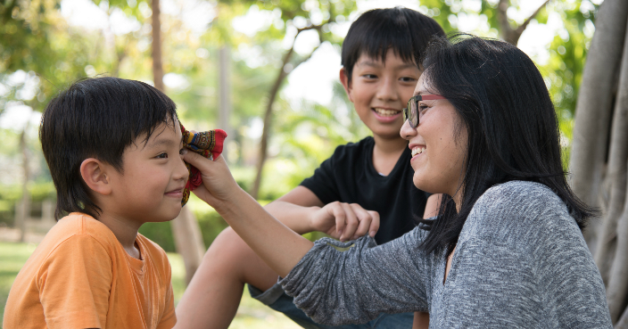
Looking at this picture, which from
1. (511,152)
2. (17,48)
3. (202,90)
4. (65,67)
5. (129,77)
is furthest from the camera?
(202,90)

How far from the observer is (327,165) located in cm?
256

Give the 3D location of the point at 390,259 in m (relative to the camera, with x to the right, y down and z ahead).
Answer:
(0.26, 0.33, 1.73)

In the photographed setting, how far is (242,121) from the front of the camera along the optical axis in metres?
41.3

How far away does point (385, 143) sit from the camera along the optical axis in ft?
7.95

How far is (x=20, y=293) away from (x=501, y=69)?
4.81ft

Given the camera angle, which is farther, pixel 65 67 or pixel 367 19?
pixel 65 67

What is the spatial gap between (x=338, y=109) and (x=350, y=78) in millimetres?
14838

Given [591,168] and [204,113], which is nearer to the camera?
[591,168]

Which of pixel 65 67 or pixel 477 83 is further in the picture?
pixel 65 67

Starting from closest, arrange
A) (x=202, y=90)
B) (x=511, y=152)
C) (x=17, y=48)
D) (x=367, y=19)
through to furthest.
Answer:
1. (x=511, y=152)
2. (x=367, y=19)
3. (x=17, y=48)
4. (x=202, y=90)

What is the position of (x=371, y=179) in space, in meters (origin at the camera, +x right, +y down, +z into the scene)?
(0.27, 0.07, 2.38)

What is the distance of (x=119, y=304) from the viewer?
1.46 meters

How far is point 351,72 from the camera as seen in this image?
2.58 m

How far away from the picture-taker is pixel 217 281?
2096 mm

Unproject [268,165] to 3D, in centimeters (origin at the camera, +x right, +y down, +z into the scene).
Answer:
(-171, 3, 1881)

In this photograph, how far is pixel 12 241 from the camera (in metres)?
12.2

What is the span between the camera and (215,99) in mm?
31609

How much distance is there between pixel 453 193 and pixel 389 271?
1.21ft

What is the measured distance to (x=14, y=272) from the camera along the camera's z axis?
7074 mm

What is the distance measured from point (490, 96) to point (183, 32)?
877cm

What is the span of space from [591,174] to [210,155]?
2.25m

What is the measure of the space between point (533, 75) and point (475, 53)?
0.17 meters
